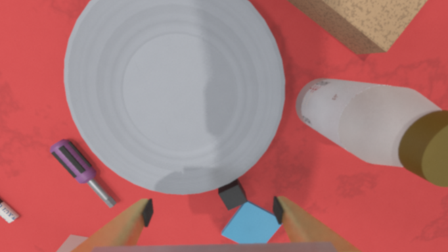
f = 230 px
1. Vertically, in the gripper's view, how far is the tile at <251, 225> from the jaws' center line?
Down by 3.2 in
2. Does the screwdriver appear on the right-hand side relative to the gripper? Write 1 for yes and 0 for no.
0
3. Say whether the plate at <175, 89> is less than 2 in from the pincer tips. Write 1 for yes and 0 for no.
0
